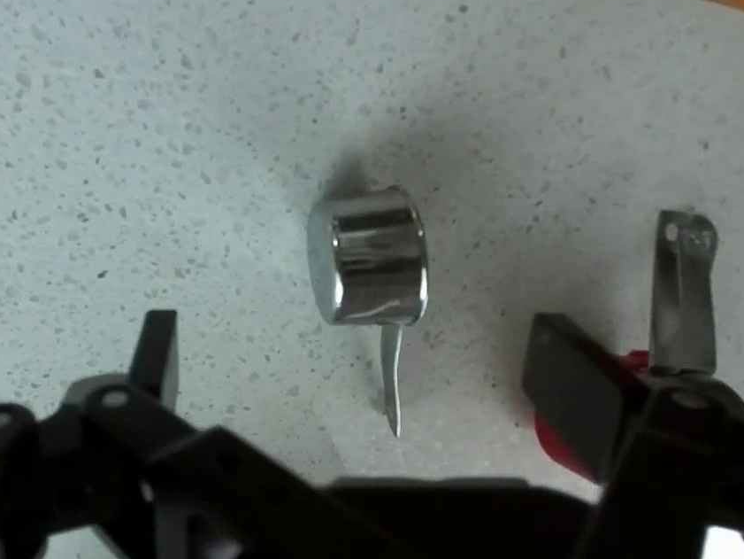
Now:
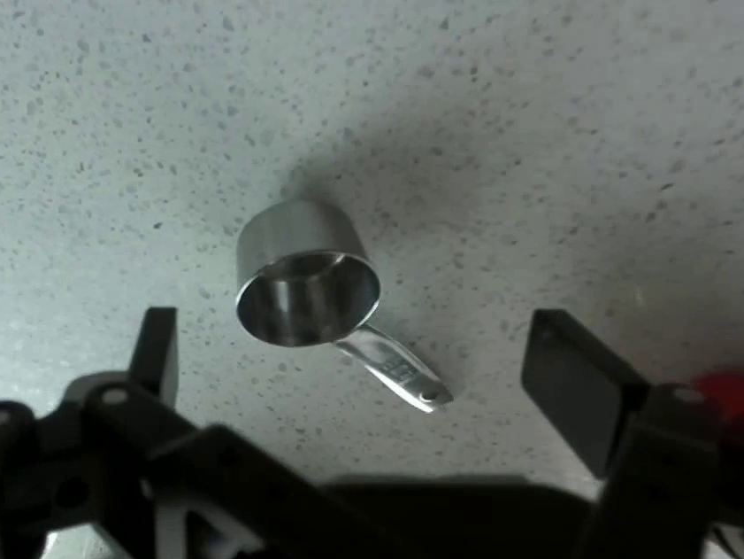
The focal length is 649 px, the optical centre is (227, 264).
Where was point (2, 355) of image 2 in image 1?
out of view
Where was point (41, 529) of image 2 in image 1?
on the gripper
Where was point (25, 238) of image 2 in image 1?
out of view
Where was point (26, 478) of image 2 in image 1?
on the gripper
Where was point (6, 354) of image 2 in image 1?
out of view
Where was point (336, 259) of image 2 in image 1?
moved
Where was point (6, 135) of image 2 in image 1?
out of view
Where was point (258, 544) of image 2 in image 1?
on the gripper
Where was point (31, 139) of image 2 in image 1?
out of view
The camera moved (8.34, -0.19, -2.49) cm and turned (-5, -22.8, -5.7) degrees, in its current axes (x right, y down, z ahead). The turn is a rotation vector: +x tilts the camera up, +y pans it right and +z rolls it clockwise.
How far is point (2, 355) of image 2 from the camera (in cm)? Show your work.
Match in image 1: out of view, so can't triangulate
Estimated depth ≈ 32.1 cm
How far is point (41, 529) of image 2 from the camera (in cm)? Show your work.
Match in image 1: it moves with the camera, so can't triangulate
Estimated depth ≈ 11.3 cm
